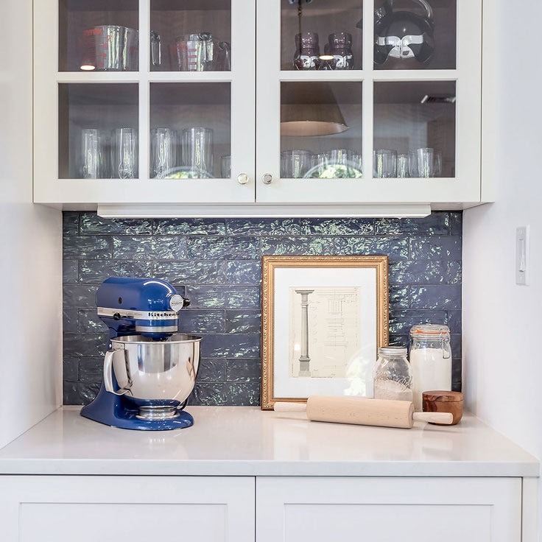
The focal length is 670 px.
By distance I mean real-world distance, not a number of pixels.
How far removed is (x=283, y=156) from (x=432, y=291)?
2.24 feet

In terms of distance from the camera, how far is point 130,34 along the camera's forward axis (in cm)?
176

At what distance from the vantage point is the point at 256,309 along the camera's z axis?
2094 millimetres

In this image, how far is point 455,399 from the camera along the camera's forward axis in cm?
177

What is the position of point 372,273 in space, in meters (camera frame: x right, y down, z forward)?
(0.31, 0.01, 2.05)

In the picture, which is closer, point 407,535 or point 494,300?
point 407,535

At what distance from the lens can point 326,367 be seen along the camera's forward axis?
2.03m

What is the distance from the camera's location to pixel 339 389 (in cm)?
203

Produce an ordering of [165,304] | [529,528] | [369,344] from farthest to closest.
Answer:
[369,344] > [165,304] > [529,528]

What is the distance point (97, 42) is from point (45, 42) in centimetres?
13

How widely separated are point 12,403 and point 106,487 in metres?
0.34

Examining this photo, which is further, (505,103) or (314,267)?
(314,267)

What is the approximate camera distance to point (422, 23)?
5.79 ft

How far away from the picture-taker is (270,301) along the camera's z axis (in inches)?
80.4

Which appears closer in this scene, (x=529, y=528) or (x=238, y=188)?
(x=529, y=528)

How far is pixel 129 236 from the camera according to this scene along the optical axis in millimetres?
2094

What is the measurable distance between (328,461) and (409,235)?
873 mm

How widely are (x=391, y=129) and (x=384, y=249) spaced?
0.45 m

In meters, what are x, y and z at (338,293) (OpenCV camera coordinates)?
(0.20, 0.07, 2.05)

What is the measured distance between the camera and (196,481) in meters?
1.47

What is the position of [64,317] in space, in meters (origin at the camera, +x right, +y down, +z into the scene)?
(-0.64, 0.14, 2.09)

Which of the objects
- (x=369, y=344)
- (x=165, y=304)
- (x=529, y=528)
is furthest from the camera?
(x=369, y=344)

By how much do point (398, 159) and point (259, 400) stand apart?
0.85 metres
